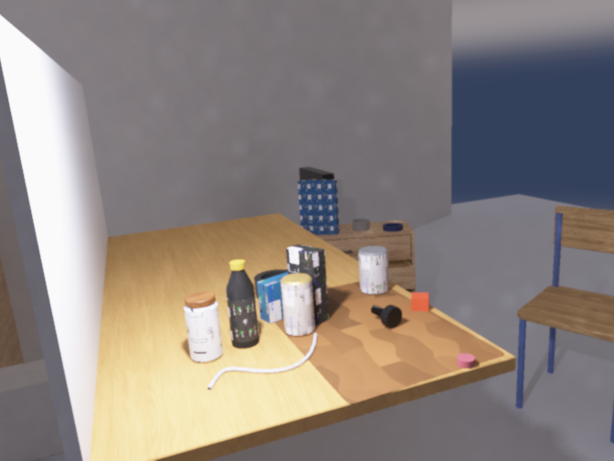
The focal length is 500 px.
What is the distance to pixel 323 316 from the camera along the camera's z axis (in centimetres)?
112.9

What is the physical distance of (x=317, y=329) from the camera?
3.601 ft

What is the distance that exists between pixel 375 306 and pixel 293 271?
0.653ft

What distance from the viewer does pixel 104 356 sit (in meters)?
1.05

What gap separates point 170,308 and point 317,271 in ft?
1.39

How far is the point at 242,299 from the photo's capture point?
1.01m

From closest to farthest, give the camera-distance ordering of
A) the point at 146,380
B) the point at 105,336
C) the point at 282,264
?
the point at 146,380 → the point at 105,336 → the point at 282,264

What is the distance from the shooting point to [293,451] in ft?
6.83

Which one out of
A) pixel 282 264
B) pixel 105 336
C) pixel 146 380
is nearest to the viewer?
pixel 146 380

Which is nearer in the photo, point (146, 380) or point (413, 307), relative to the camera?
point (146, 380)

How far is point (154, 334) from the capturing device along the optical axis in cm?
113.3

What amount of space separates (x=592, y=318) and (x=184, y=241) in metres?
1.67

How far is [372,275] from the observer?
1.25 m

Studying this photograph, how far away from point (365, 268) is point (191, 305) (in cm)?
47.3

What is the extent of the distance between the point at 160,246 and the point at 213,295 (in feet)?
3.17

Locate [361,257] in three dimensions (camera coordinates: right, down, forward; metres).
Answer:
(0.136, 0.067, 1.259)

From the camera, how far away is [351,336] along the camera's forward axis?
1.06 meters

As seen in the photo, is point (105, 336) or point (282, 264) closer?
point (105, 336)

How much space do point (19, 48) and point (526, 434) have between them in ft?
7.21

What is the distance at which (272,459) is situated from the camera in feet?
6.70

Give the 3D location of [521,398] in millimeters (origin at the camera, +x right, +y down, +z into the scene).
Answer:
(956, 748, 2238)

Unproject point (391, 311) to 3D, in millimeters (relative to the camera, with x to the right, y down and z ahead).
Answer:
(179, 171, 1064)
